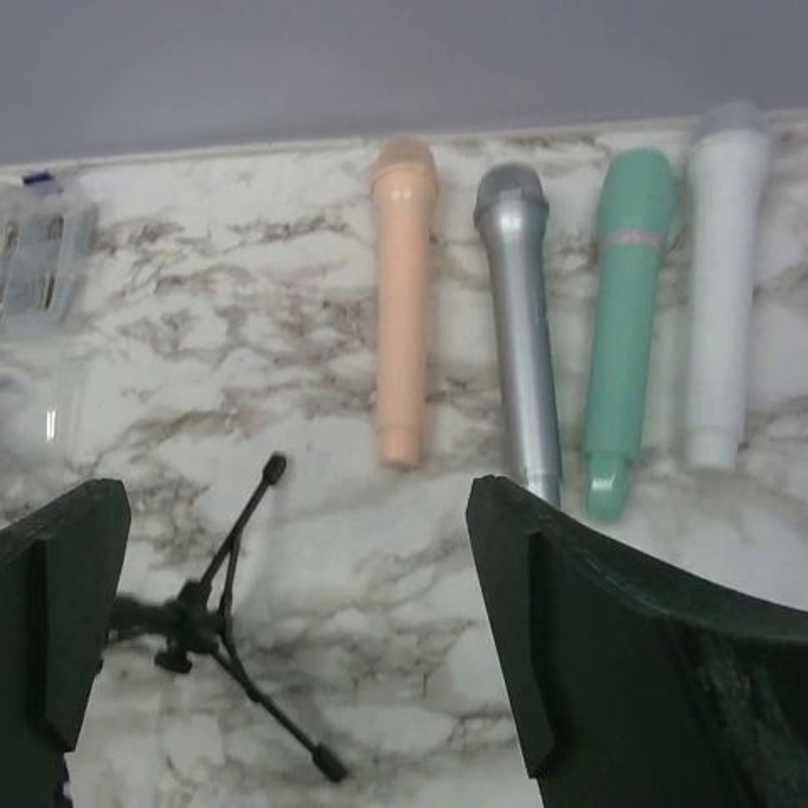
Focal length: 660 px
Project the fingertip-to-small tripod at pixel <194, 630> vector onto the approach axis: how long is it? [cm] Just the number.
Answer: 5.9
Which direction and how far sideways to align the fingertips with the small tripod at pixel <194, 630>? [cm]
Answer: left by 6.5
Which way to the microphone at pixel <404, 180> from the tool tip, left or right?
Answer: right
What forward advance puts the fingertips level with the microphone at pixel <404, 180>? [cm] Just the number.
Answer: 32.8
